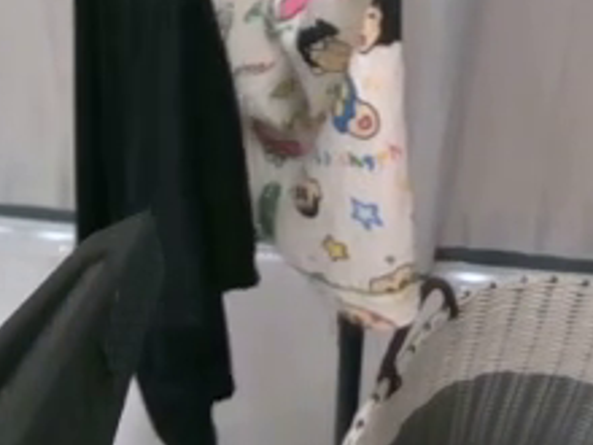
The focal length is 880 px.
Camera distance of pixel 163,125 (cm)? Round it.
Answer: 73 centimeters.
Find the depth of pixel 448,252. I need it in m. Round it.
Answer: 1.84 meters.
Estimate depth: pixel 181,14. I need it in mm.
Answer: 706 millimeters.
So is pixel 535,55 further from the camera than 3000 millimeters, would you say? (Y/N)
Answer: N.
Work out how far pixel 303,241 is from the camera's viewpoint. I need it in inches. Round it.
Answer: 29 inches.
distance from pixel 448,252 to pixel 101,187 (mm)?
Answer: 1132 millimeters.
